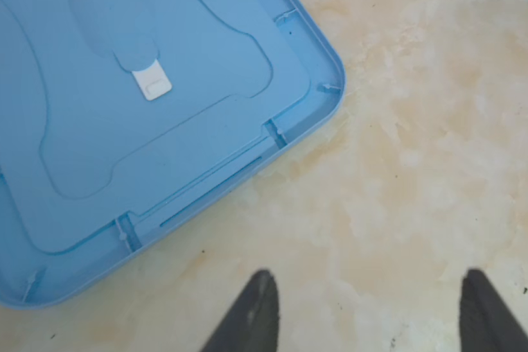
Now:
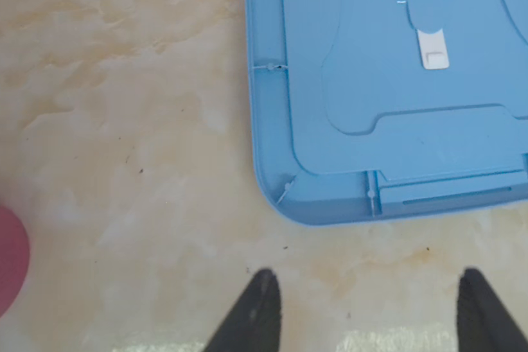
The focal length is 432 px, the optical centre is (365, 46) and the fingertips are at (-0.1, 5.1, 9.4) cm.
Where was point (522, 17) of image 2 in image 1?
[230, 13]
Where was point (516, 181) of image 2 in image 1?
[265, 148]
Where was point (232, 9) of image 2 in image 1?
out of view
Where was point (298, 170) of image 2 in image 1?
[43, 258]
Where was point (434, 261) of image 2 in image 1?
[212, 259]
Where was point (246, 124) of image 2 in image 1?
out of view
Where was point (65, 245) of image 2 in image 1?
out of view
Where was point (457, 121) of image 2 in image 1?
[194, 128]
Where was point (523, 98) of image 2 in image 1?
[252, 78]
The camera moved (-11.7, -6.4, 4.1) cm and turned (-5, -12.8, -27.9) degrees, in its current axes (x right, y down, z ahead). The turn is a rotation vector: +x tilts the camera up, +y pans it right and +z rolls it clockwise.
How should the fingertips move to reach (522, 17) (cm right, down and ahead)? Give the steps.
In image 1: (230, 13)
Lens distortion: small
With the camera's turn undone = (230, 13) rotated by (5, 12.8, 27.9) degrees = (365, -58)
Shift in x = 365 - 522 = -157 px
Pixels from centre = 365 - 365 = 0 px
Depth = (focal length * move right - pixels from centre * move ahead) / shift = (432 * (-11.7) - 0 * 4.1) / (-157) = (-5054.4 - 0) / (-157) = -5054.4 / (-157) = 32.2 cm
Right of the camera = (x - centre x) * depth / focal length = (522 - 365) * 32.2 / 432 = 11.7 cm
Down from the camera = (y - centre y) * depth / focal length = (17 - 46) * 32.2 / 432 = -2.2 cm
From the fingertips = (right, down, depth) - fingertips = (11.7, -2.2, 32.2) - (-0.1, 5.1, 9.4) = (11.8, -7.3, 22.8) cm
Is that point where the fingertips would close? no
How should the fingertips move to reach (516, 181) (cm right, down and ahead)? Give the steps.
In image 1: (265, 148)
Lens distortion: small
With the camera's turn undone = (265, 148) rotated by (5, 12.8, 27.9) degrees = (335, 74)
Shift in x = 335 - 516 = -181 px
Pixels from centre = 335 - 365 = -30 px
Depth = (focal length * move right - pixels from centre * move ahead) / shift = (432 * (-11.7) - (-30) * 4.1) / (-181) = (-5054.4 - (-123)) / (-181) = -4931.4 / (-181) = 27.2 cm
Right of the camera ~ 9.6 cm
Down from the camera ~ 7.9 cm
From the fingertips = (right, down, depth) - fingertips = (9.6, 7.9, 27.2) - (-0.1, 5.1, 9.4) = (9.7, 2.8, 17.8) cm
Is that point where the fingertips would close? no
